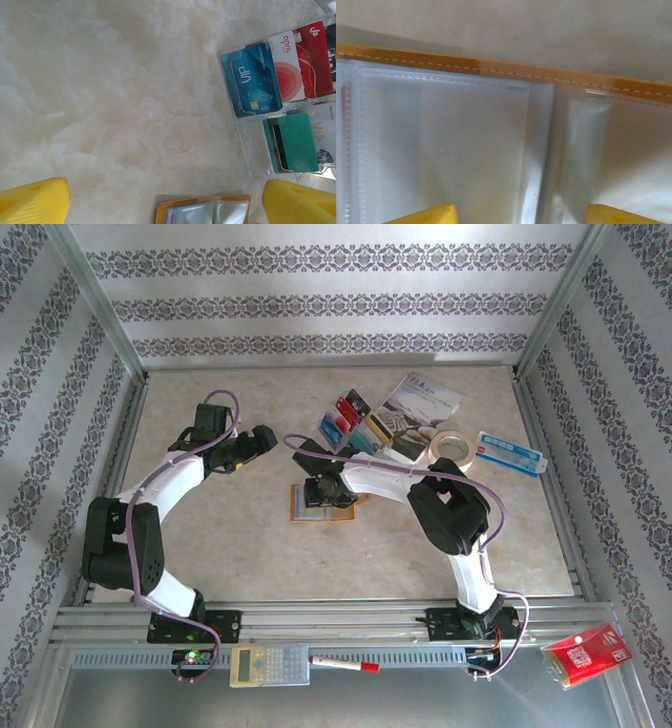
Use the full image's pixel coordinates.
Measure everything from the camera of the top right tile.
jaw tip to the open card holder seen at column 436, row 125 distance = 0.043 meters
